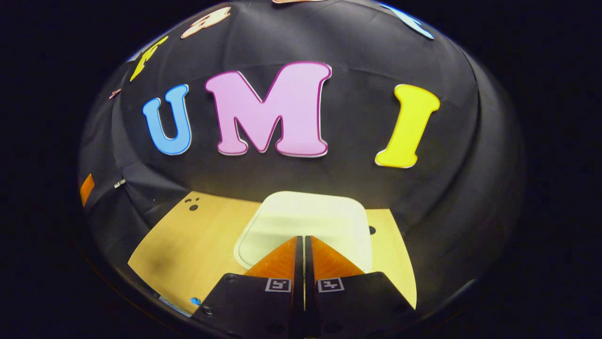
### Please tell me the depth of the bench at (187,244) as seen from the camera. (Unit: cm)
The bench at (187,244) sits about 40.1 centimetres away.

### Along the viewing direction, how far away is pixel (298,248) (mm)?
Roughly 121 millimetres.

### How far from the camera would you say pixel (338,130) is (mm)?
Estimated at 372 millimetres.

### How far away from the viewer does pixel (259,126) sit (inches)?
Approximately 14.9 inches.

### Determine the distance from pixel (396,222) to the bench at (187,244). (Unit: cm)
Close to 96.2 centimetres.

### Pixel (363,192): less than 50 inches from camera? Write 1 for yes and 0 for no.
1

